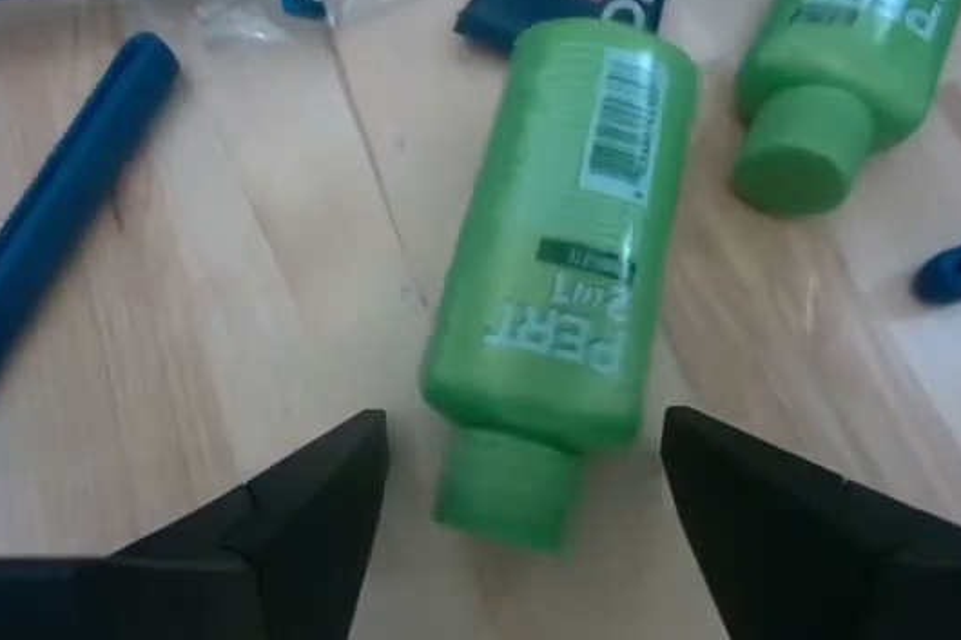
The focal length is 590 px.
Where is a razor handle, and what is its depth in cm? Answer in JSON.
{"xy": [29, 260], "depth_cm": 11.4}
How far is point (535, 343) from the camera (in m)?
0.089
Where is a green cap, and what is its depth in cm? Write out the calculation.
Location: (510, 486)
Edges: (443, 470), (574, 507)
Apparent span = √((574 − 443)² + (507 − 470)²) = 136 px
Real span ≈ 2.1 cm
Distance = focal length × real span / apparent span = 590 × 2.1 / 136 = 9.1 cm
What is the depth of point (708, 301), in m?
0.125
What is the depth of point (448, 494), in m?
0.090
